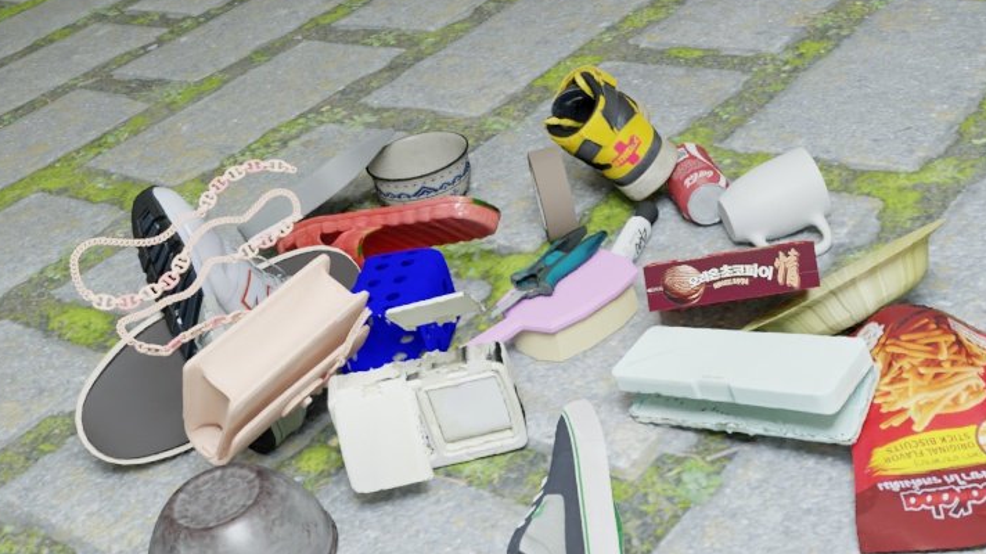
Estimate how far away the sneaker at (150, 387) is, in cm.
116.0
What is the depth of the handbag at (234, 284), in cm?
100.1
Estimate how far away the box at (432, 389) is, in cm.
94.8
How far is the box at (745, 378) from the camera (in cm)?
94.4
